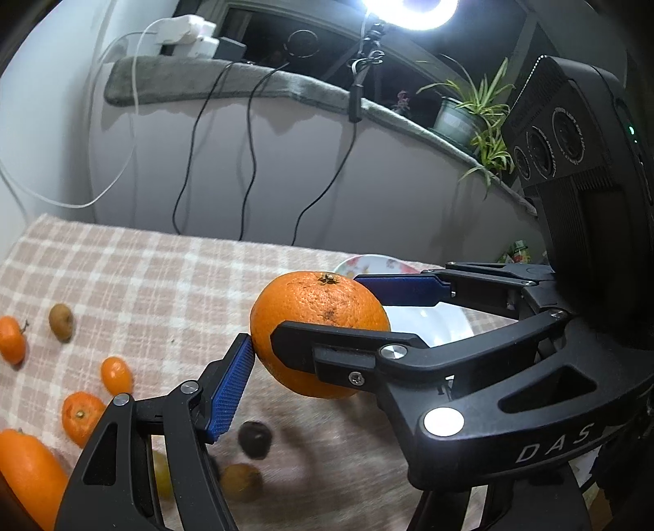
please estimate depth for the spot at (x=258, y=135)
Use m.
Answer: 0.348 m.
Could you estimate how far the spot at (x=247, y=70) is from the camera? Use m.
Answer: 0.262 m.
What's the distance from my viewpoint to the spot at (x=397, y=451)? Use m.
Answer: 0.153 m.
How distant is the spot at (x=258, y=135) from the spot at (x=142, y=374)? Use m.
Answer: 0.361 m.
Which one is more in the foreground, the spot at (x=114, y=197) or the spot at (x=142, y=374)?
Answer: The spot at (x=142, y=374).
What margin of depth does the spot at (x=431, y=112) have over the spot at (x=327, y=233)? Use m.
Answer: 0.443 m.
